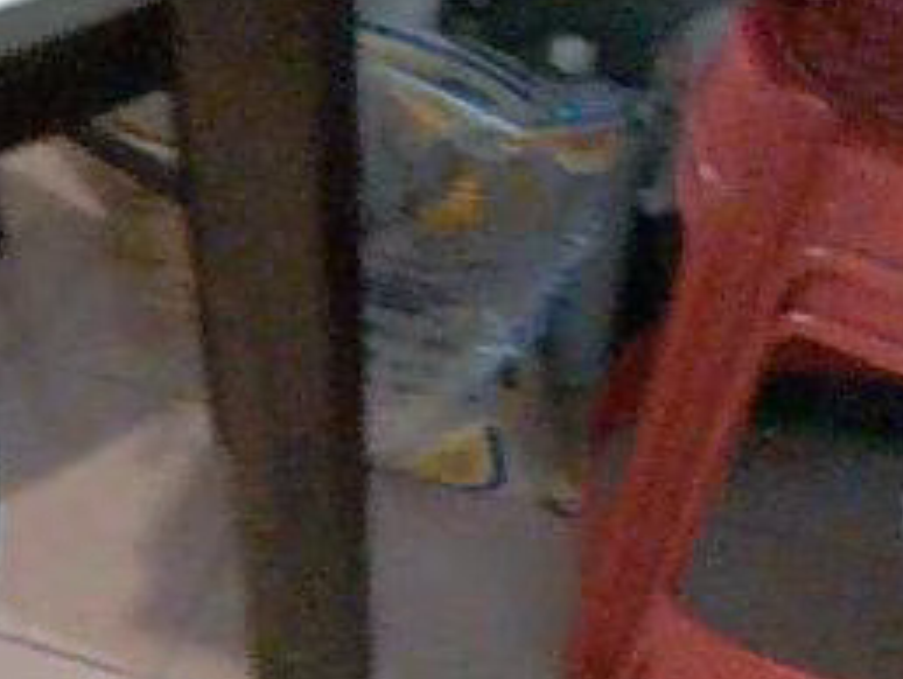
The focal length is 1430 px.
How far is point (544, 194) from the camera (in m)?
0.958
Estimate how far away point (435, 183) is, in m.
0.961
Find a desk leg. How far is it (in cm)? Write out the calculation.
Position in the image: (267, 106)
Edges: (190, 187), (358, 176)
Apparent size = √((358 − 190)² + (187 − 176)²) = 168 px
Actual size ≈ 8.2 cm
Distance from the camera = focal length × actual size / apparent size = 1430 × 8.2 / 168 = 69.8 cm
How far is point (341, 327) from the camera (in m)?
0.754
